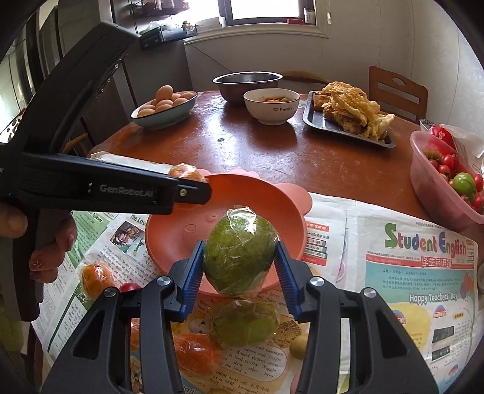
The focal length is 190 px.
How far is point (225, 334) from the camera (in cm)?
9.8
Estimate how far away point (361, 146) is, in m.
0.287
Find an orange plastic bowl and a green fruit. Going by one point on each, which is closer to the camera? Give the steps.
Orange plastic bowl: pixel (172, 235), depth ≈ 18.6 cm
Green fruit: pixel (241, 242), depth ≈ 9.7 cm
Comparison: 9.7 < 18.6
Closer to the camera: green fruit
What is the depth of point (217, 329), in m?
0.101
